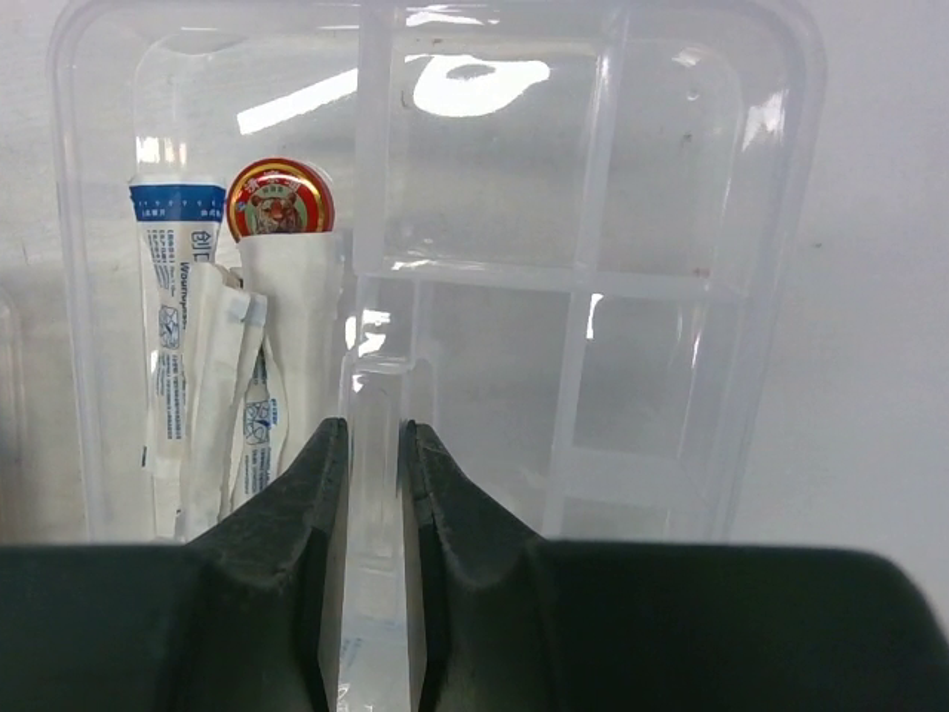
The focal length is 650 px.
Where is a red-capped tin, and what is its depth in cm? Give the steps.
Position in the image: (280, 193)
Endpoints: (227, 202), (330, 191)
Span in pixels = sqrt((330 - 227)^2 + (202 - 191)^2) = 104 px
True span ≈ 2.6 cm
Distance from the camera = focal length * true span / span in pixels = 650 * 2.6 / 104 = 16.2 cm
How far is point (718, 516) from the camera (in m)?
0.27
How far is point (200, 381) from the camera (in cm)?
16.0
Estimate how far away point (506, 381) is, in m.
0.27
